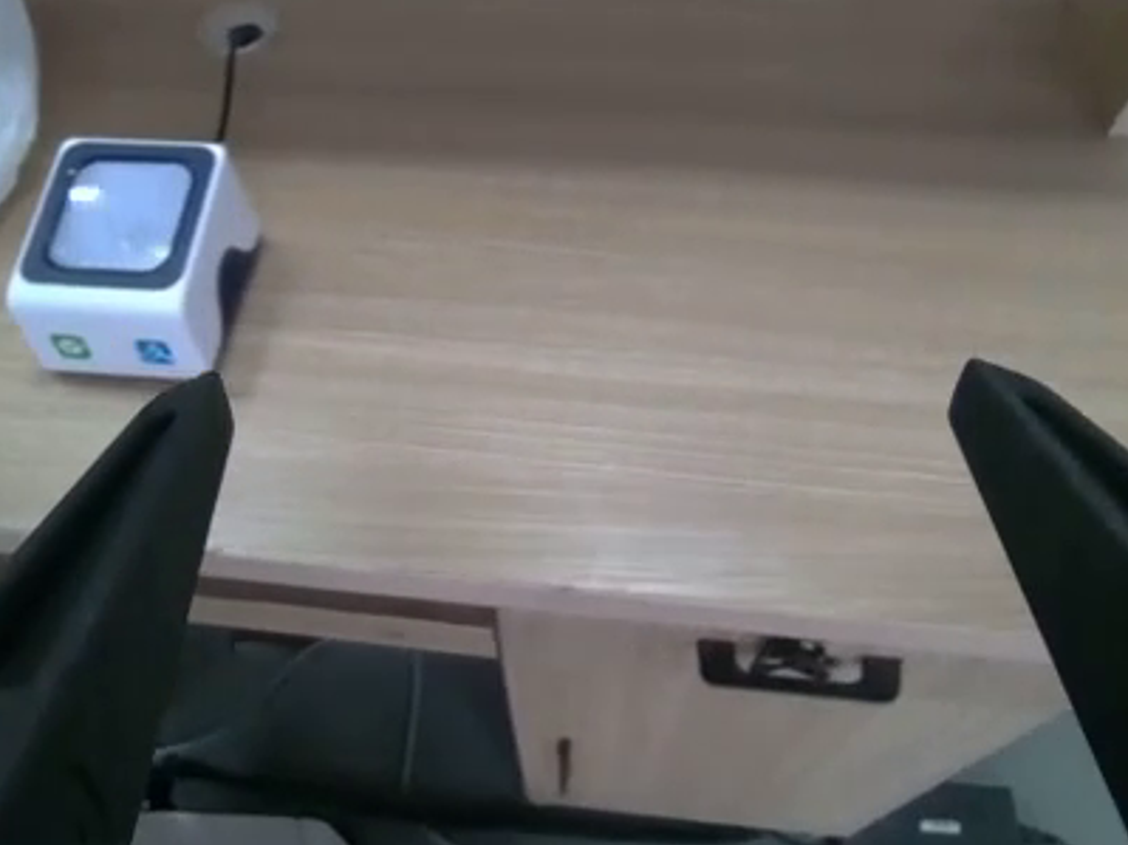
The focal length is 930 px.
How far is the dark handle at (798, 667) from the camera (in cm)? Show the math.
True span ≈ 10.1 cm
Endpoints: (701, 657), (900, 678)
Span in pixels = √((900 − 701)² + (678 − 657)²) = 200 px
Distance = focal length × true span ÷ span in pixels = 930 × 10.1 ÷ 200 = 47.0 cm
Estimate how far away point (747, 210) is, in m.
0.544
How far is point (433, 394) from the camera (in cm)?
47.9
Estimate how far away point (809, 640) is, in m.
0.458
